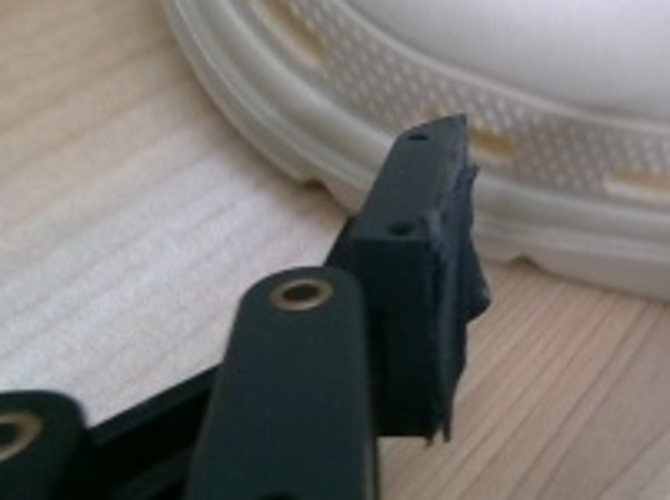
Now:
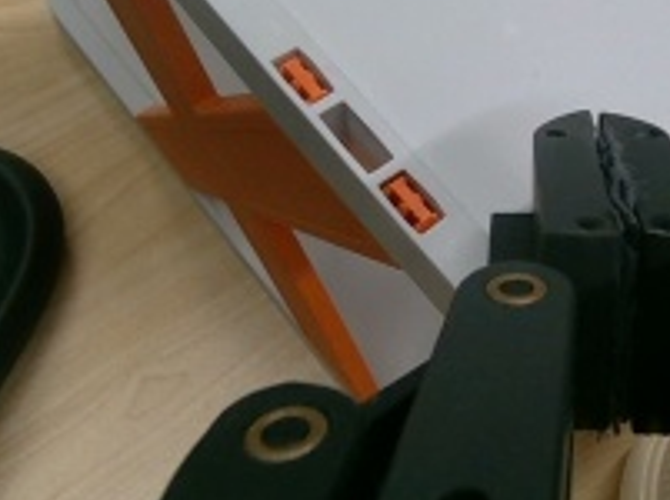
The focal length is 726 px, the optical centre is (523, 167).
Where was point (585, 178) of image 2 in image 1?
on the gripper
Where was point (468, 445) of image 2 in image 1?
on the gripper
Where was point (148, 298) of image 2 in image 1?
out of view
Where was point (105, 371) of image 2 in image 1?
out of view
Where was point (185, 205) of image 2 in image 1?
out of view
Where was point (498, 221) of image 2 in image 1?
on the gripper
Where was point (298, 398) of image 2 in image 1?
on the gripper
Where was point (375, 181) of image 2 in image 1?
out of view
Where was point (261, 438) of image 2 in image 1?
on the gripper
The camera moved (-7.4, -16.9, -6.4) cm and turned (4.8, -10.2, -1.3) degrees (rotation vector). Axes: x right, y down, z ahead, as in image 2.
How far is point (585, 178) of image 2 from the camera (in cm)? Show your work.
Same point in image 1: it moves with the camera, so can't triangulate
Estimated depth ≈ 8.9 cm
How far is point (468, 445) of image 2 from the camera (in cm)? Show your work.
Same point in image 1: it moves with the camera, so can't triangulate
Estimated depth ≈ 5.4 cm
